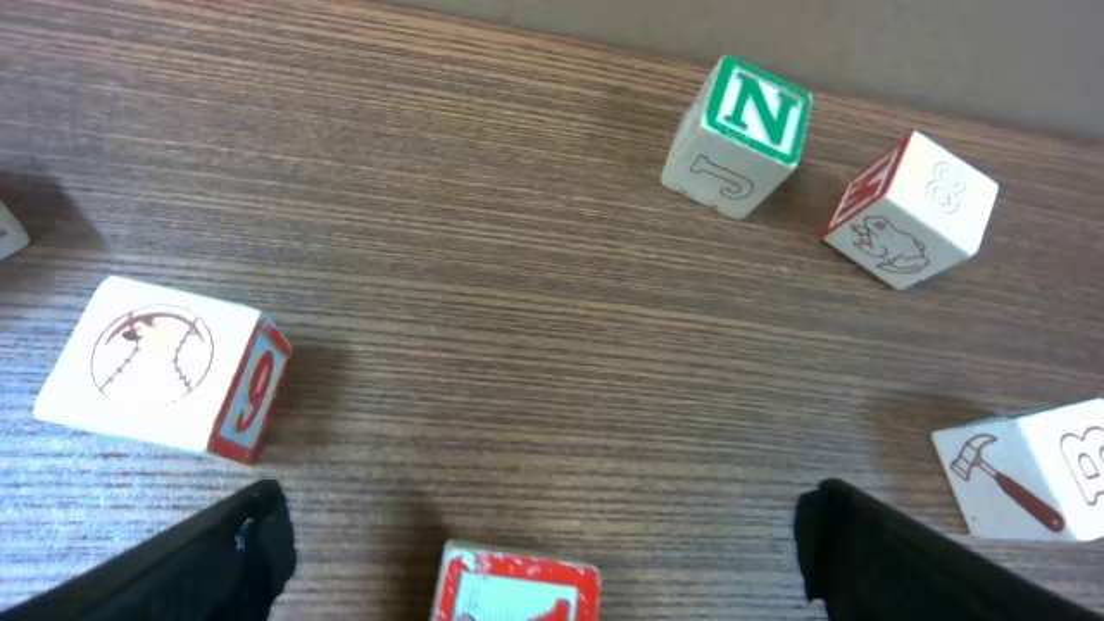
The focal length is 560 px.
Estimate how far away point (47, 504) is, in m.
0.119
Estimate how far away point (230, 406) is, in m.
0.110
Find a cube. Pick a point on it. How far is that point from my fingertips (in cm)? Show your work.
Where the fingertips would meet: at (548, 510), depth ≈ 9.5 cm
Cube: at (166, 376), depth ≈ 10.5 cm
Forward = object depth − fingertip depth = 10.5 − 9.5 = 1.0 cm
Right of the fingertips ≈ -7.2 cm
Down from the fingertips ≈ -2.1 cm
Straight-line distance = √(forward² + right² + down²) = √(1.0² + (-7.2)² + (-2.1)²) = 7.6 cm
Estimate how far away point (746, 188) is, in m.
0.168
